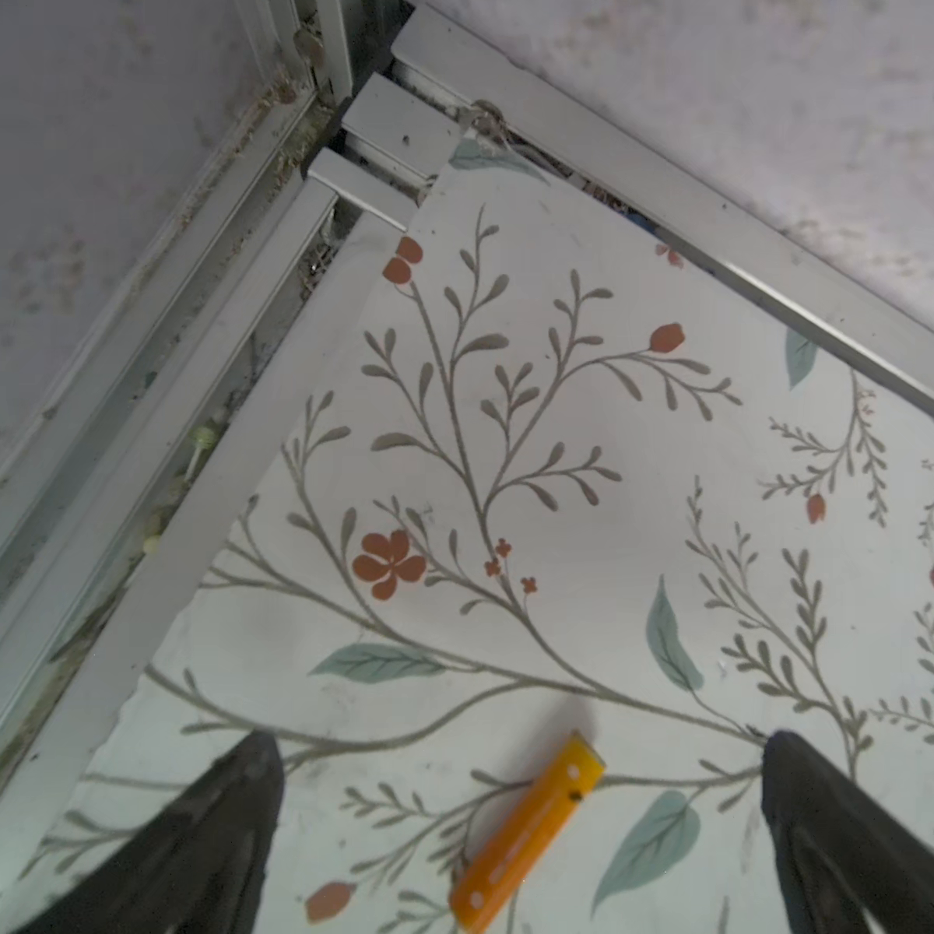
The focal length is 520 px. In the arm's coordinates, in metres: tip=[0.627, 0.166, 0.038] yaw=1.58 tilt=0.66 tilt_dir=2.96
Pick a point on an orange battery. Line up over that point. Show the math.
Orange battery: at (491, 880)
Going straight down, the gripper lands at: (497, 711)
Gap right in the picture: about -0.001 m
Gap up in the picture: about -0.033 m
Picture right, in the arm's axes = (cos(yaw), sin(yaw)) = (cos(1.58), sin(1.58)) = (-0.009, 1.000)
Picture up, in the arm's axes = (-sin(yaw), cos(yaw)) = (-1.000, -0.009)
Move = gap right * picture right + gap up * picture up = -0.001 * (-0.009, 1.000) + (-0.033) * (-1.000, -0.009) = (0.033, -0.001) m
Goal = tip + move = (0.627, 0.166) + (0.033, -0.001) = (0.660, 0.165) m
Distance to move = sqrt(0.033^2 + (-0.001)^2) = 0.033 m
Lined up to begin with (within 0.02 m)? 0.033 >= 0.02, so no
